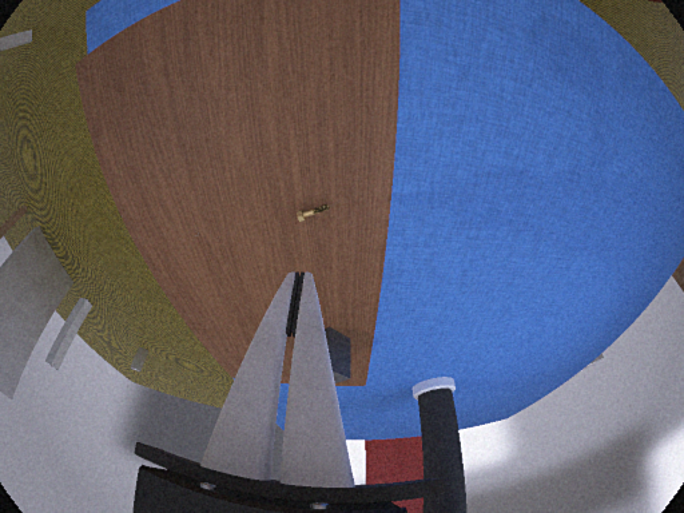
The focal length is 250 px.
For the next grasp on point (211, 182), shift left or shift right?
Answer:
Left.
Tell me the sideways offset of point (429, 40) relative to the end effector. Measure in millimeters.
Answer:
Right by 77 millimeters.
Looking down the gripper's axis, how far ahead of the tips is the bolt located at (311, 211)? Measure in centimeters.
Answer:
7 centimeters.
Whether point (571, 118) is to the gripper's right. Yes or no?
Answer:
Yes.
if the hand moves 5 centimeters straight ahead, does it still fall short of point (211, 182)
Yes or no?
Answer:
Yes.
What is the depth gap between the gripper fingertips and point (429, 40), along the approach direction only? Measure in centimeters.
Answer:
8 centimeters.
